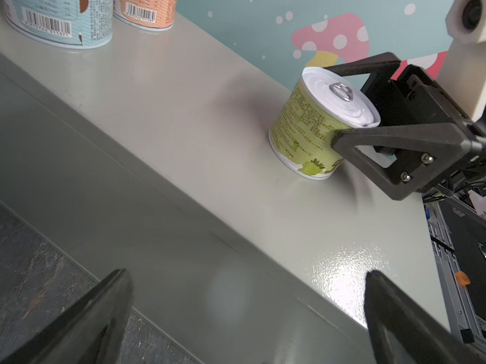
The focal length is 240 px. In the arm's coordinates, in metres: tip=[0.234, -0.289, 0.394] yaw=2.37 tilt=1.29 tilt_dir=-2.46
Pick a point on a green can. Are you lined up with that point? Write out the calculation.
Green can: at (326, 108)
Going straight down, the gripper lands at: (217, 310)
Error right in the picture ≈ 0.054 m
Error up in the picture ≈ 0.110 m
Picture right, in the arm's axes = (cos(yaw), sin(yaw)) = (cos(2.37), sin(2.37)) = (-0.717, 0.697)
Picture up, in the arm's axes = (-sin(yaw), cos(yaw)) = (-0.697, -0.717)
Move = error right * picture right + error up * picture up = 0.054 * (-0.717, 0.697) + 0.110 * (-0.697, -0.717) = (-0.115, -0.041) m
Target = tip + move = (0.234, -0.289) + (-0.115, -0.041) = (0.119, -0.330) m
Length of the move = sqrt((-0.115)^2 + (-0.041)^2) = 0.122 m
Lined up (within 0.02 m)? 0.122 >= 0.02, so no
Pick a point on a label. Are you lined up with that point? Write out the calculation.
Label: at (303, 131)
Going straight down, the gripper lands at: (217, 310)
Error right in the picture ≈ 0.050 m
Error up in the picture ≈ 0.113 m
Picture right, in the arm's axes = (cos(yaw), sin(yaw)) = (cos(2.37), sin(2.37)) = (-0.717, 0.697)
Picture up, in the arm's axes = (-sin(yaw), cos(yaw)) = (-0.697, -0.717)
Move = error right * picture right + error up * picture up = 0.050 * (-0.717, 0.697) + 0.113 * (-0.697, -0.717) = (-0.115, -0.046) m
Target = tip + move = (0.234, -0.289) + (-0.115, -0.046) = (0.119, -0.335) m
Length of the move = sqrt((-0.115)^2 + (-0.046)^2) = 0.124 m
Lined up (within 0.02 m)? 0.124 >= 0.02, so no
